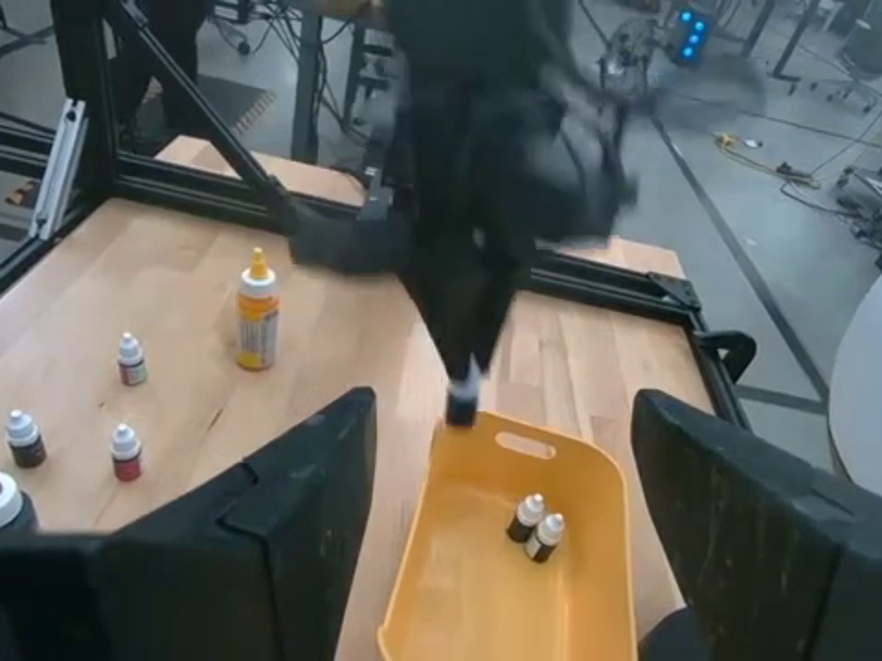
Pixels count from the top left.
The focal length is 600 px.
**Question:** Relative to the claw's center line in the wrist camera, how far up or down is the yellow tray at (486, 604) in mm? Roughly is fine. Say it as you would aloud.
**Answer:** Down: two hundred seventy-four millimetres

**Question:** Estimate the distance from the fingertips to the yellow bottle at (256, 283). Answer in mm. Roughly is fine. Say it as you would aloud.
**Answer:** Four hundred fifteen millimetres

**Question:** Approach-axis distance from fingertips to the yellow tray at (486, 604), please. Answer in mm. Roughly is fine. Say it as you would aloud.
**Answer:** Two hundred twenty-five millimetres

